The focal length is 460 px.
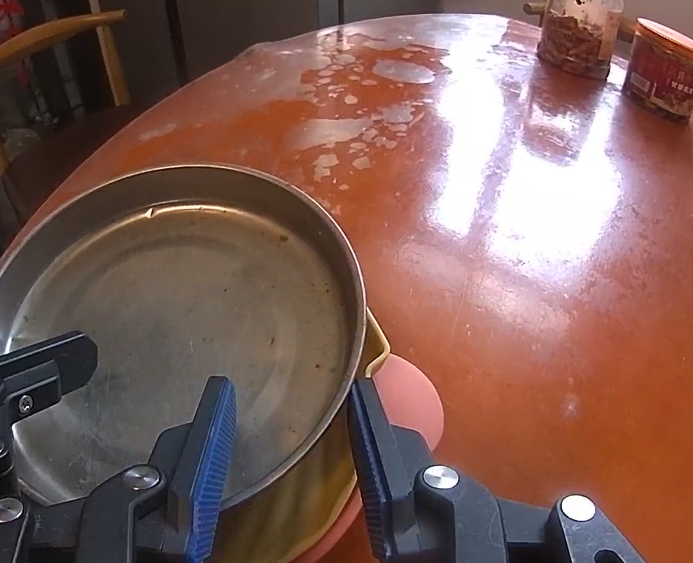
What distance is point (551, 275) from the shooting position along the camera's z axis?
233mm

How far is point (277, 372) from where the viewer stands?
0.144 metres

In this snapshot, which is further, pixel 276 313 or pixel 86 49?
pixel 86 49

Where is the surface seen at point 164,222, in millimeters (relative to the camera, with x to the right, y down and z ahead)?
(-74, -24, 177)

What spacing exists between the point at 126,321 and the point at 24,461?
2.54 inches

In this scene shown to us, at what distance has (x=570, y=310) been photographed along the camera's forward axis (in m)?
0.217

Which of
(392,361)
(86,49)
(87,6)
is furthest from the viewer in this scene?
(86,49)

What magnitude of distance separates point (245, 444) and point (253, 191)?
9.6 centimetres

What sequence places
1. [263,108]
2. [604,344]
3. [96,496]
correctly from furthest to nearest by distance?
1. [263,108]
2. [604,344]
3. [96,496]

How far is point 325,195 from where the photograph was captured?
271 mm

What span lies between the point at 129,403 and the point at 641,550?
205 millimetres

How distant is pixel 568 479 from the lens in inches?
6.18

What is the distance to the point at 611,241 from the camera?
0.841 ft

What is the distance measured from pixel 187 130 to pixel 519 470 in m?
0.316

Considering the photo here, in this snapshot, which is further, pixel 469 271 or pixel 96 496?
pixel 469 271

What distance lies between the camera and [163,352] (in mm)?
148

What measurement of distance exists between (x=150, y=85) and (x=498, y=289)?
136.8 cm

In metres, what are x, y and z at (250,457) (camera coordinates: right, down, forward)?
(-0.027, 0.052, 0.127)

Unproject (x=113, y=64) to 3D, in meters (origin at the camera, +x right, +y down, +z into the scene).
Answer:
(-0.596, -0.572, 0.987)

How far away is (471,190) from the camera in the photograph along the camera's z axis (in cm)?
28.1

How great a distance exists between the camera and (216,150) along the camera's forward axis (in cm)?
30.4

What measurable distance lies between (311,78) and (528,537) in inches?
16.04

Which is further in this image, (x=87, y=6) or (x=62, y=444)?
(x=87, y=6)
